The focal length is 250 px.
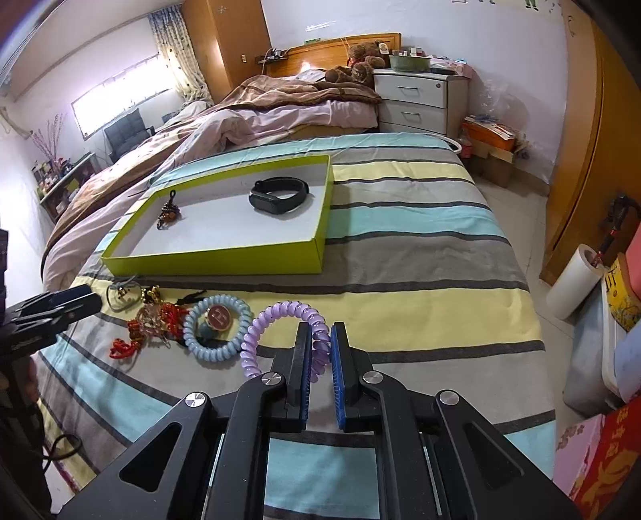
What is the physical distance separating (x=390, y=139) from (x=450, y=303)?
0.298 m

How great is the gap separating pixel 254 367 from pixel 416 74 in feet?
4.105

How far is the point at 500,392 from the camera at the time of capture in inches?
4.02

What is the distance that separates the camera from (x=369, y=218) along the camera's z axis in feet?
0.729

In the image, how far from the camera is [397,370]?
130 mm

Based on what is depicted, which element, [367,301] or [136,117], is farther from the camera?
[136,117]

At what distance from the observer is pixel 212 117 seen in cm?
69.9

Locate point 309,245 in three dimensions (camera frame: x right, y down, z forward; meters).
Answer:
(-0.006, -0.015, 0.166)

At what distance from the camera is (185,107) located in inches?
79.14

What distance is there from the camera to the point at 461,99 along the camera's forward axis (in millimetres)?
904

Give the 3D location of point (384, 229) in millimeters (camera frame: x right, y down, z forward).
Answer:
(57, -34, 208)

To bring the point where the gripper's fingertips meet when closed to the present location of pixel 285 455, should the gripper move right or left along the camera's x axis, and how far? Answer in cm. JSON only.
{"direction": "left", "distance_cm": 1.9}

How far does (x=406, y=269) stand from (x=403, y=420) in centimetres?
13.3

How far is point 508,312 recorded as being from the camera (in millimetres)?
133

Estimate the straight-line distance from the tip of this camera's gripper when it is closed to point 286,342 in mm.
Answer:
36

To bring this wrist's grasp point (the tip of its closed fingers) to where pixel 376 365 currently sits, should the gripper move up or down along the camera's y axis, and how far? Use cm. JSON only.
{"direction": "down", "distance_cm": 2.1}

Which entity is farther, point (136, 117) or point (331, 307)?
point (136, 117)

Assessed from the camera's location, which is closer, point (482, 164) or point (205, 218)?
point (205, 218)

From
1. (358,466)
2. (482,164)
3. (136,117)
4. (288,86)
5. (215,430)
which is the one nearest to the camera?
(215,430)

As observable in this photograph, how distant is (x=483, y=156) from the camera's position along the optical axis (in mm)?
997

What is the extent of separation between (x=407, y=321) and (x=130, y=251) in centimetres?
34.1

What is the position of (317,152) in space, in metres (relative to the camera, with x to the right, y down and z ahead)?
(-0.002, -0.176, 0.345)

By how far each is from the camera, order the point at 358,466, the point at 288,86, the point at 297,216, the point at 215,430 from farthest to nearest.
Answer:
the point at 288,86 → the point at 297,216 → the point at 358,466 → the point at 215,430

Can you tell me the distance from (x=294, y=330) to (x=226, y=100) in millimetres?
2359

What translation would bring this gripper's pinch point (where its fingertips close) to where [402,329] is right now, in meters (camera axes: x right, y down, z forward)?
(0.052, 0.002, 0.017)

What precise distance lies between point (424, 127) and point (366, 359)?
4.123 ft

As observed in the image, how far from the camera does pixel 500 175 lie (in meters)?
1.005
